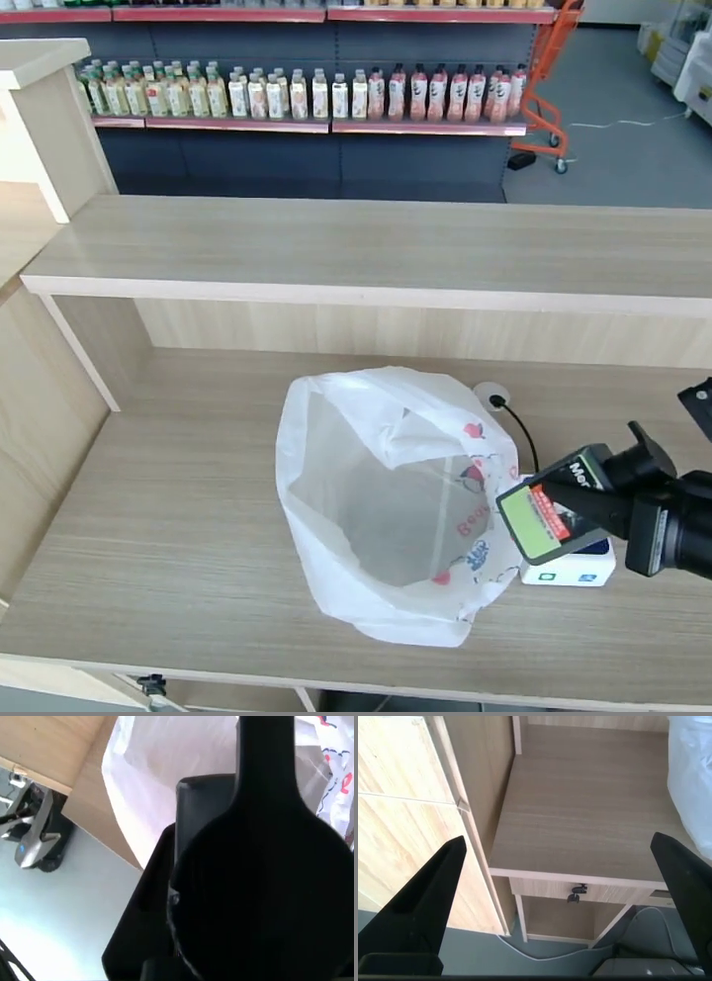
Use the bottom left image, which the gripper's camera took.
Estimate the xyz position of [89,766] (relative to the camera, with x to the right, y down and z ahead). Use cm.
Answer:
(-20.3, -19.3, 62.9)

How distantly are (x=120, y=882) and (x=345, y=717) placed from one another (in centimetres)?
136.4

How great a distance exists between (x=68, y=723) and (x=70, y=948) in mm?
1319

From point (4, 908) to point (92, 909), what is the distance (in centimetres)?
95.9

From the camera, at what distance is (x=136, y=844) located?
29.5cm

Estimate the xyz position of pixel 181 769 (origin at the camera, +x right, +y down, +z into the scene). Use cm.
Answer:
(0.8, -11.5, 37.5)

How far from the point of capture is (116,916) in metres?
1.415

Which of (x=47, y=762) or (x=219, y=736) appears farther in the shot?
(x=47, y=762)

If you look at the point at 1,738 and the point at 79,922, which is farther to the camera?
the point at 79,922

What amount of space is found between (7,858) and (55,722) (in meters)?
2.035

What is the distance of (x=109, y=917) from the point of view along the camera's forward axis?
1437 mm

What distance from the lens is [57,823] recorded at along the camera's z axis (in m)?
1.644

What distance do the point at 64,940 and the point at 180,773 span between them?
4.972 ft

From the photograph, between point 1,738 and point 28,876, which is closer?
point 1,738

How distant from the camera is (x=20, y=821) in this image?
5.482 ft

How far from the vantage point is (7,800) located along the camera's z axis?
2.145 m

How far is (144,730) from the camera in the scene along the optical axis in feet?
1.054

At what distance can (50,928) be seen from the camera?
1.688 m

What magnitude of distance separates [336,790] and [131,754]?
0.234 meters

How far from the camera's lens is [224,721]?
0.354 m

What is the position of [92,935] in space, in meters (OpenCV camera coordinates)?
(-0.458, 0.476, 1.474)

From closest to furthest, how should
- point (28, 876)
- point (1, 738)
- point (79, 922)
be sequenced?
point (1, 738), point (79, 922), point (28, 876)

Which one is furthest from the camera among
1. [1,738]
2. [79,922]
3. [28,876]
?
[28,876]
